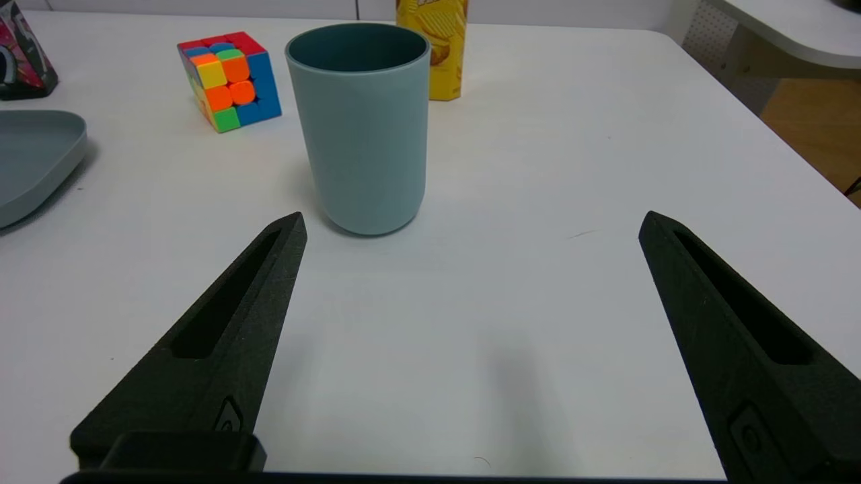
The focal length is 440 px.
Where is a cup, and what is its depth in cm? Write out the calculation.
Position in the image: (363, 128)
Edge pixels: (301, 126), (427, 131)
Size in the image = sqrt((427 - 301)**2 + (131 - 126)**2) = 126 px
Actual size ~ 6.5 cm
Depth = focal length * actual size / size in the image = 440 * 6.5 / 126 = 22.7 cm
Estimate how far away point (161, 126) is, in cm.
36.2
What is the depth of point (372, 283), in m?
0.241
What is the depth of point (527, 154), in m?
0.340
